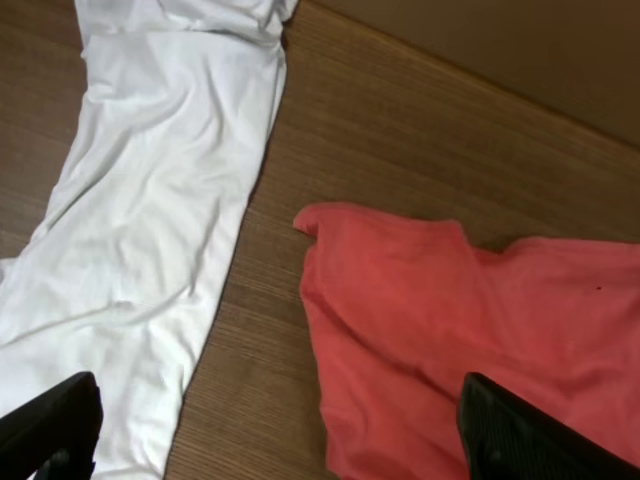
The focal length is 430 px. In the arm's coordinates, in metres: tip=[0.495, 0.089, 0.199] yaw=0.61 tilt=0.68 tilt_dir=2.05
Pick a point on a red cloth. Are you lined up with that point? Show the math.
Red cloth: pixel (571, 318)
Spot straight below the gripper: (249, 354)
Gap right in the picture ≈ 0.244 m
Gap up in the picture ≈ 0.027 m
Picture right, in the arm's axes = (cos(yaw), sin(yaw)) = (cos(0.61), sin(0.61)) = (0.820, 0.573)
Picture up, in the arm's axes = (-sin(yaw), cos(yaw)) = (-0.573, 0.820)
Move = gap right × picture right + gap up × picture up = 0.244 × (0.820, 0.573) + 0.027 × (-0.573, 0.820) = (0.185, 0.162) m
Target = tip + move = (0.495, 0.089) + (0.185, 0.162) = (0.680, 0.251) m
Distance to move = √(0.185² + 0.162²) = 0.246 m
Lined up (within 0.02 m)? 0.246 ≥ 0.02, so no
